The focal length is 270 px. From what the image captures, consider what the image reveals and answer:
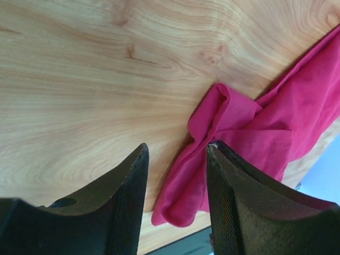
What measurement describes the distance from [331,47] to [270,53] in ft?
0.32

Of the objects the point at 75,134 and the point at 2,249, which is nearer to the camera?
the point at 2,249

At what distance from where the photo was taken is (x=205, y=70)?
207 mm

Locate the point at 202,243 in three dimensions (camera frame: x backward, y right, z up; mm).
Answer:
(-511, 61, -215)

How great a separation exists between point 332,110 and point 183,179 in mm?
298

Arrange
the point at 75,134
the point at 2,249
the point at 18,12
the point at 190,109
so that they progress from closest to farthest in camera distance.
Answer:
the point at 2,249 → the point at 18,12 → the point at 75,134 → the point at 190,109

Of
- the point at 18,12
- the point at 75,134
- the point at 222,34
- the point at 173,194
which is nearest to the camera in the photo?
the point at 18,12

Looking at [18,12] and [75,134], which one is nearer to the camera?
[18,12]

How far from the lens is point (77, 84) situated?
14.8cm

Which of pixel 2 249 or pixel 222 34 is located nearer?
pixel 2 249

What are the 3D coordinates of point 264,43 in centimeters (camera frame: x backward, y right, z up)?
(-23.4, 8.4, 7.4)

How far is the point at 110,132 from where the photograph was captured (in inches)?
7.29

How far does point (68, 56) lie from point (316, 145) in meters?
0.65

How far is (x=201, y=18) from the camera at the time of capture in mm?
171

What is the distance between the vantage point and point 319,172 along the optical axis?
82.9 centimetres

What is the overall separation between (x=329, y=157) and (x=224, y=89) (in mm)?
745

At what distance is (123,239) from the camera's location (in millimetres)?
84

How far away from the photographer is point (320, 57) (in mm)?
292

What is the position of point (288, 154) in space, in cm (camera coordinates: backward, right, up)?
(-29.6, 13.1, -2.9)

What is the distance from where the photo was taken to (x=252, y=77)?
10.14 inches

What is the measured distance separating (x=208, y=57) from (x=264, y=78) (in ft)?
0.33

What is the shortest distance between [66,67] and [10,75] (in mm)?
25

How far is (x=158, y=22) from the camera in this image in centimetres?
15.3
